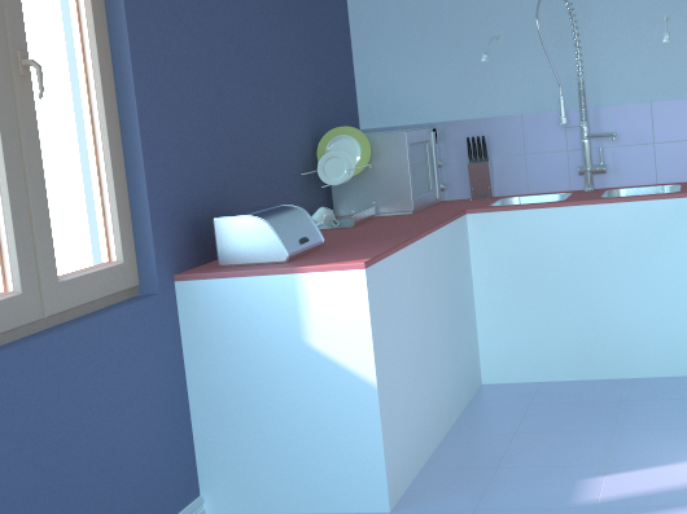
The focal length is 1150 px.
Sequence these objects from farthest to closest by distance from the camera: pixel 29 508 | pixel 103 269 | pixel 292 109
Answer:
pixel 292 109, pixel 103 269, pixel 29 508

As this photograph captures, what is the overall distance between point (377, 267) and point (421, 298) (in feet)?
1.76

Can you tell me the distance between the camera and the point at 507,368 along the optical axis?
483 cm

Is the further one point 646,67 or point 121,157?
point 646,67

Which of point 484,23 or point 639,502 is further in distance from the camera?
point 484,23

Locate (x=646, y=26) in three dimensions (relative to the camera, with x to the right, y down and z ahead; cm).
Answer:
(135, -103, 504)

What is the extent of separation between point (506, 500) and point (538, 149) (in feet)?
7.39

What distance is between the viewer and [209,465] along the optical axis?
3569 mm

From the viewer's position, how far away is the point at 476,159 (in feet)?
17.3

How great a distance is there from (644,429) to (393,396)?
1.00m

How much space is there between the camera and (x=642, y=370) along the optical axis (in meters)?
4.67

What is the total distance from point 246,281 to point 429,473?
899 millimetres

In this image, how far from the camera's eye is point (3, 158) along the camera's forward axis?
2.80m

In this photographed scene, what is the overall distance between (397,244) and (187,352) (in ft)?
2.48

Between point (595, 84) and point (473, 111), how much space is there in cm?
58

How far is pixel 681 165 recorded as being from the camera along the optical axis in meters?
5.06

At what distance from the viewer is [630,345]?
466 cm

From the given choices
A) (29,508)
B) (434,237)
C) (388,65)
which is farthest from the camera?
(388,65)

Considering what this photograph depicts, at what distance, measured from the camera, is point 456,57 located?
17.4 ft

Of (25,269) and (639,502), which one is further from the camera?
(639,502)

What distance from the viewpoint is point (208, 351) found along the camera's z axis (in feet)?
11.5

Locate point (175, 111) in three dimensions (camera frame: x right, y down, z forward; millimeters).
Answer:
(-516, -449, 3598)

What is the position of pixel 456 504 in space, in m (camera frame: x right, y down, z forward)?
(0.34, 0.74, 3.42)
